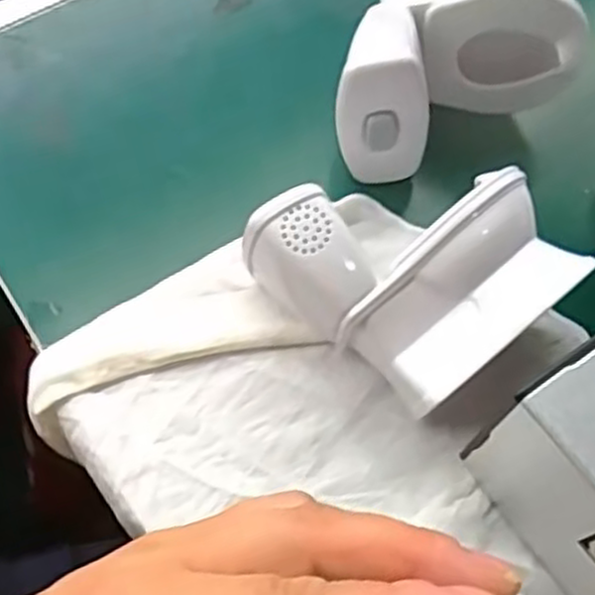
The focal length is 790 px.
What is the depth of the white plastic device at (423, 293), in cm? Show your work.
Edge pixels: (325, 339), (516, 167)
Physical size ~ 10.1 cm
Size in the image = sqrt((516 - 325)**2 + (339 - 167)**2) = 257 px
Distance = focal length * physical size / size in the image = 790 * 10.1 / 257 = 31.0 cm
